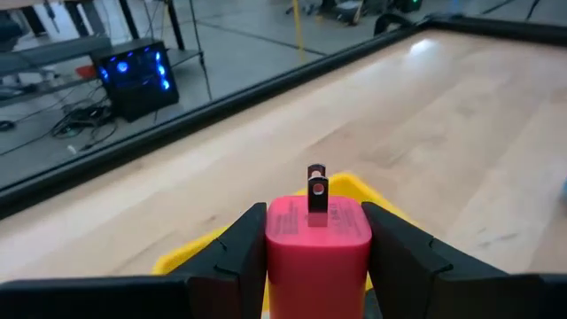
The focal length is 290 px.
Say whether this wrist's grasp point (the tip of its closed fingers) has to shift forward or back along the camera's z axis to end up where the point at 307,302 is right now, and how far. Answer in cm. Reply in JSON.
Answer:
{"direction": "back", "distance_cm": 1.8}

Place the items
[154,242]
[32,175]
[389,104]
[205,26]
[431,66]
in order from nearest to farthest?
[154,242] → [32,175] → [389,104] → [431,66] → [205,26]

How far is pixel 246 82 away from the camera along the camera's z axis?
2497 millimetres

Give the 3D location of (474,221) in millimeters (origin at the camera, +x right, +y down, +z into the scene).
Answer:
(134, 42, 203)

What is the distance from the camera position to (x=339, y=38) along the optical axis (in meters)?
3.388

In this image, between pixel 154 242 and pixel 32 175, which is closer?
pixel 154 242

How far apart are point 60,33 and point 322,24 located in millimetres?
2994

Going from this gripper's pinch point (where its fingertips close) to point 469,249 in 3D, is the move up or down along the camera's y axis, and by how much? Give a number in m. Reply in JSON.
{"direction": "down", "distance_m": 0.038}

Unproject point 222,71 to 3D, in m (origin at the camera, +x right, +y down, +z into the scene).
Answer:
(-0.607, -0.878, 2.758)

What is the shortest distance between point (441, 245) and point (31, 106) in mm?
3198

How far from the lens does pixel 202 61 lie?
9.653 feet

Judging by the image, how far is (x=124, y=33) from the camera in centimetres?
257.2

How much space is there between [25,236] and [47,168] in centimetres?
6.4

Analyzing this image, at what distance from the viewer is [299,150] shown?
28.4cm

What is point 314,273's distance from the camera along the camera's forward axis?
0.087 meters

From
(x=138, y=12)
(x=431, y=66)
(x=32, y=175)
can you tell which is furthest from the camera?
(x=138, y=12)

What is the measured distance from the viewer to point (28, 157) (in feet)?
5.897

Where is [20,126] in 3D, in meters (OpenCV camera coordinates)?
(-1.980, -0.271, 2.124)

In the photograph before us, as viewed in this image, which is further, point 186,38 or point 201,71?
point 186,38

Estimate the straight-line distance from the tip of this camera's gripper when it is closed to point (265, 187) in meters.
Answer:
0.138

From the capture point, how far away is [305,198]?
108 millimetres

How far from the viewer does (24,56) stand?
1867 millimetres

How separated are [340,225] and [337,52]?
1.381ft

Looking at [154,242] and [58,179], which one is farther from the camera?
[58,179]

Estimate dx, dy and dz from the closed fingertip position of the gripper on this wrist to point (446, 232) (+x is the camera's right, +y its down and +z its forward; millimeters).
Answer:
(101, 29, 88)

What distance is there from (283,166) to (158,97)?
7.394 ft

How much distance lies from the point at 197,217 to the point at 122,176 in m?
0.101
